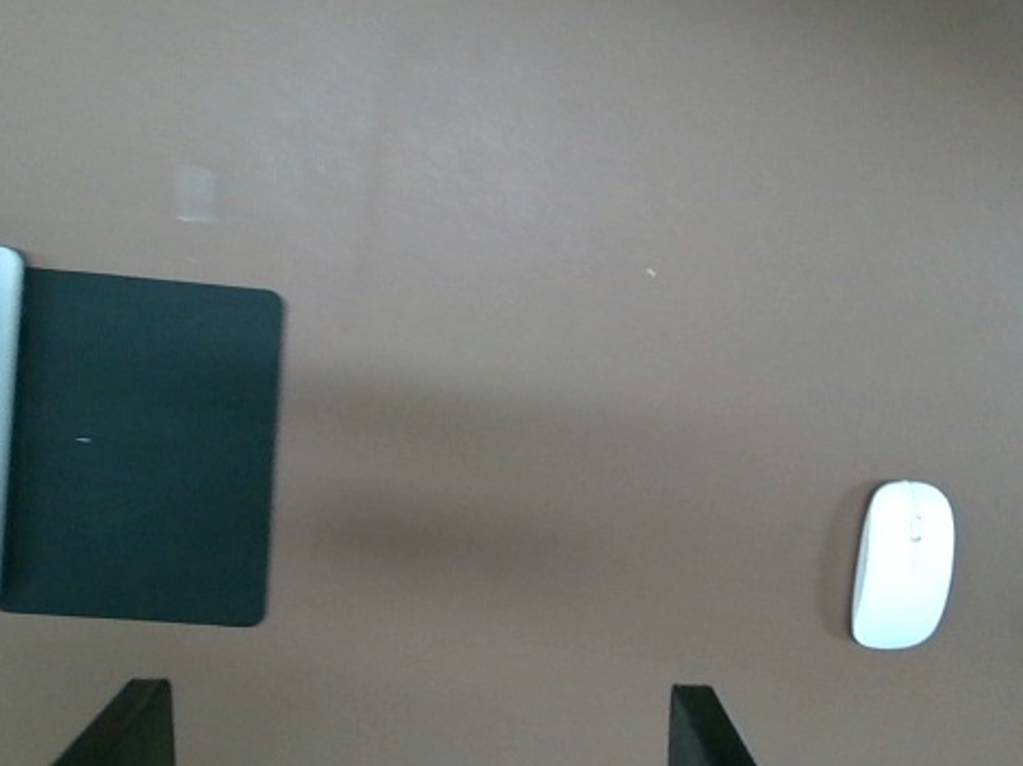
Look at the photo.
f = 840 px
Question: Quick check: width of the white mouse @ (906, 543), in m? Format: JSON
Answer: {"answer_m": 0.062}

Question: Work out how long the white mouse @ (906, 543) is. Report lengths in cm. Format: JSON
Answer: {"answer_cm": 11.0}

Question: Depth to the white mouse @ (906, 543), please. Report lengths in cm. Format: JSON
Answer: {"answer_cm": 52.5}

